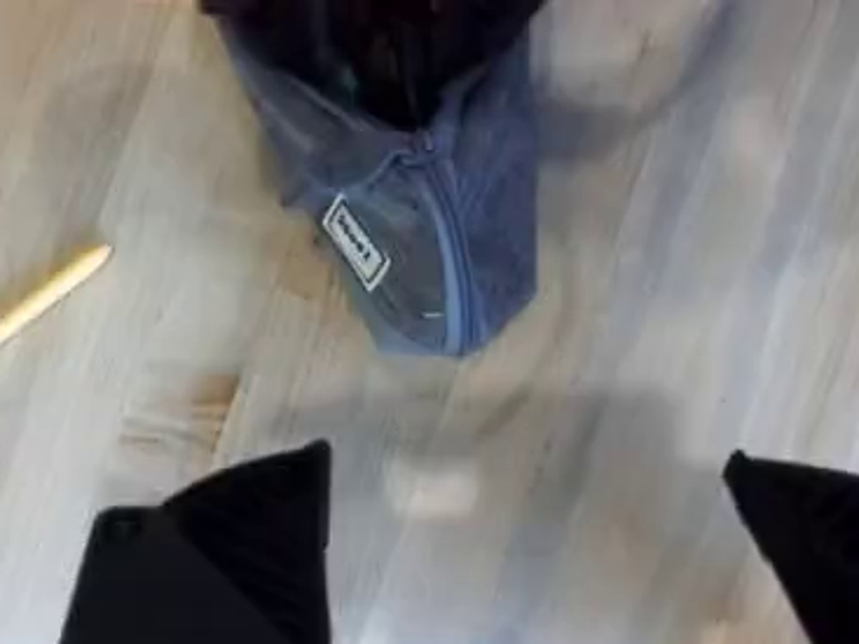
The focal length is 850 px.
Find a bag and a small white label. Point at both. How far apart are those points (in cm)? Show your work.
Bag: at (417, 197), depth ≈ 30.1 cm
Small white label: at (359, 249), depth ≈ 34.2 cm
Gap in the image plane ≈ 2.2 cm
Depth gap = 34.2 − 30.1 = 4.1 cm
Total distance = √(gap in the image plane² + depth gap²) = √(2.2² + 4.1²) = 4.7 cm
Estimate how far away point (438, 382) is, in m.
0.382
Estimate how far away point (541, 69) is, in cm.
38.5
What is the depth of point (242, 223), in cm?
39.8
